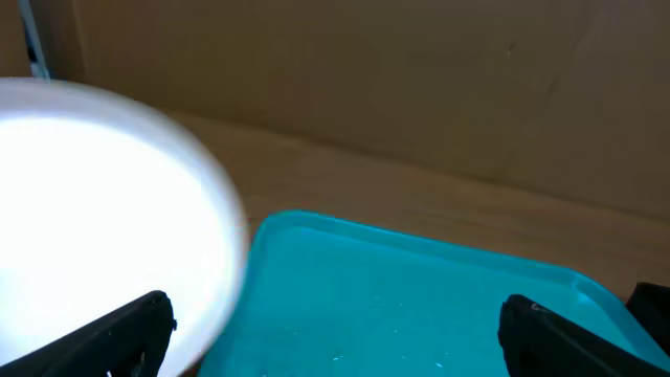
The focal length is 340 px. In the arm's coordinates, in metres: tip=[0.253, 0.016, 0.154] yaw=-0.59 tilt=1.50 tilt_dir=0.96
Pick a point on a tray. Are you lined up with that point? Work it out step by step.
Tray: at (420, 304)
Going straight down, the gripper lands: below the picture
Error right in the picture: about 0.123 m
Error up in the picture: about 0.164 m
Picture right, in the arm's axes = (cos(yaw), sin(yaw)) = (cos(-0.59), sin(-0.59)) = (0.831, -0.556)
Picture up, in the arm's axes = (-sin(yaw), cos(yaw)) = (0.556, 0.831)
Move = error right * picture right + error up * picture up = 0.123 * (0.831, -0.556) + 0.164 * (0.556, 0.831) = (0.193, 0.068) m
Goal = tip + move = (0.253, 0.016) + (0.193, 0.068) = (0.446, 0.084) m
Distance to move = sqrt(0.193^2 + 0.068^2) = 0.205 m
Lined up (within 0.02 m)? 0.205 >= 0.02, so no
